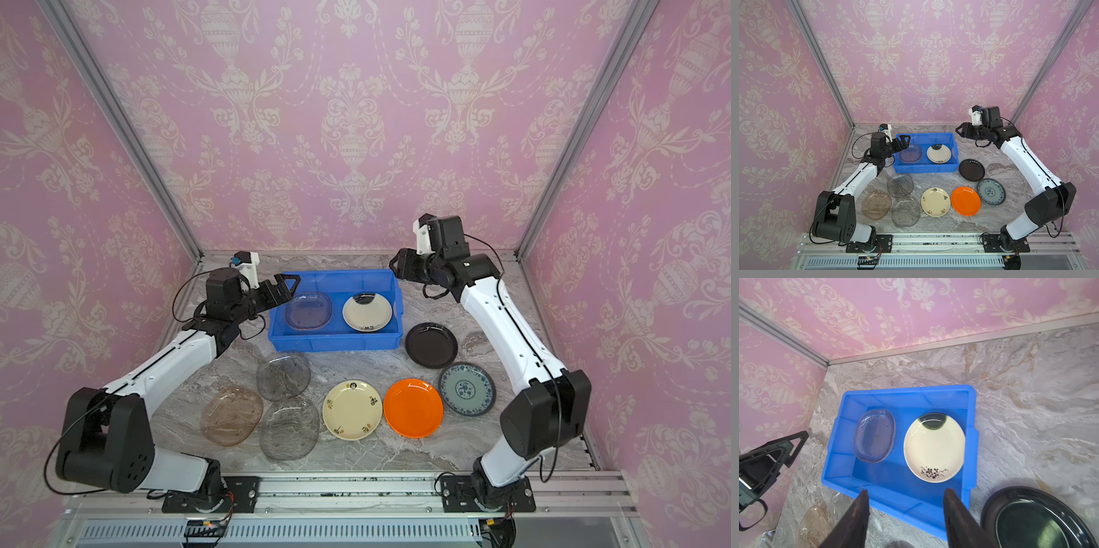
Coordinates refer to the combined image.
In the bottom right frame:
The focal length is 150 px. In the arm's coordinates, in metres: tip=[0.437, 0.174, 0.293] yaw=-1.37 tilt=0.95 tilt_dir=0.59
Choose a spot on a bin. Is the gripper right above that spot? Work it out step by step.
Bin: at (972, 409)
Spot straight below the gripper: (966, 485)
Offset right in the picture ≈ 0.040 m
Offset up in the picture ≈ 0.115 m
Picture right, in the arm's axes = (cos(yaw), sin(yaw)) = (cos(-1.37), sin(-1.37)) = (0.199, -0.980)
Picture up, in the arm's axes = (-sin(yaw), cos(yaw)) = (0.980, 0.199)
Move = offset right × picture right + offset up × picture up = 0.040 × (0.199, -0.980) + 0.115 × (0.980, 0.199) = (0.121, -0.016) m
Goal = tip + move = (0.437, 0.174) + (0.121, -0.016) = (0.558, 0.158) m
Distance to move = √(0.121² + (-0.016)²) = 0.122 m
Lined up (within 0.02 m)? 0.122 ≥ 0.02, so no
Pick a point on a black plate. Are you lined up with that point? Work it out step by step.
Black plate: at (1035, 520)
Spot straight below the gripper: (966, 485)
Offset right in the picture ≈ 0.104 m
Offset up in the picture ≈ -0.051 m
Picture right, in the arm's axes = (cos(yaw), sin(yaw)) = (cos(-1.37), sin(-1.37)) = (0.199, -0.980)
Picture up, in the arm's axes = (-sin(yaw), cos(yaw)) = (0.980, 0.199)
Move = offset right × picture right + offset up × picture up = 0.104 × (0.199, -0.980) + (-0.051) × (0.980, 0.199) = (-0.029, -0.112) m
Goal = tip + move = (0.437, 0.174) + (-0.029, -0.112) = (0.408, 0.062) m
Distance to move = √((-0.029)² + (-0.112)²) = 0.116 m
Lined up (within 0.02 m)? 0.116 ≥ 0.02, so no
